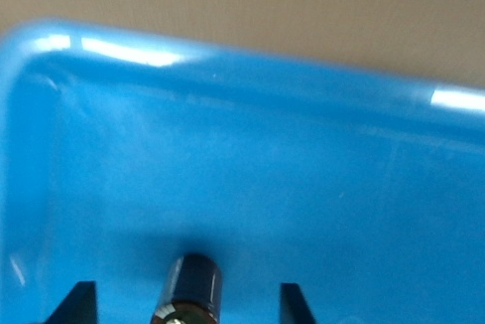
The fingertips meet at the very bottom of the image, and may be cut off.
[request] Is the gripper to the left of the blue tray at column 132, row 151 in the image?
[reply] No.
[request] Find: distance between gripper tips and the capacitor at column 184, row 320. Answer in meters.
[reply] About 0.005 meters.
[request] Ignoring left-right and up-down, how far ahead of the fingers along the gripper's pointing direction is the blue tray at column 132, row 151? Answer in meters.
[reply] About 0.036 meters.
